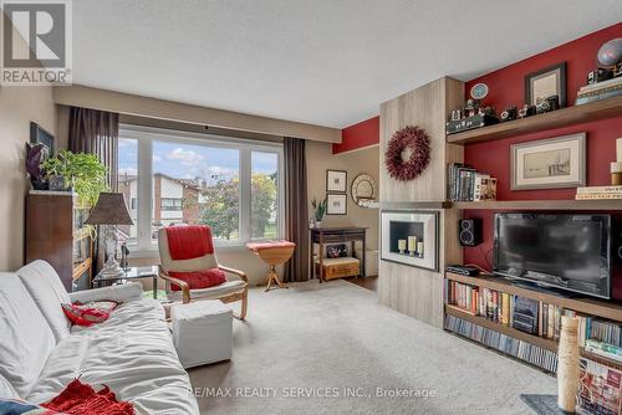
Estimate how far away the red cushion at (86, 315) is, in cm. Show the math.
Edge pixels: (61, 307), (117, 305)
Actual size ~ 38.8 cm
Size in pixels = sqrt((117 - 61)**2 + (307 - 305)**2) = 56 px
Focal length ~ 300 px
Distance = focal length * actual size / size in pixels = 300 * 38.8 / 56 = 207.9 cm
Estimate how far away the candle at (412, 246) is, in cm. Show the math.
Edge pixels: (412, 235), (412, 255)
Actual size ~ 22.3 cm
Size in pixels = 255 - 235 = 20 px
Distance = focal length * actual size / size in pixels = 300 * 22.3 / 20 = 334.5 cm
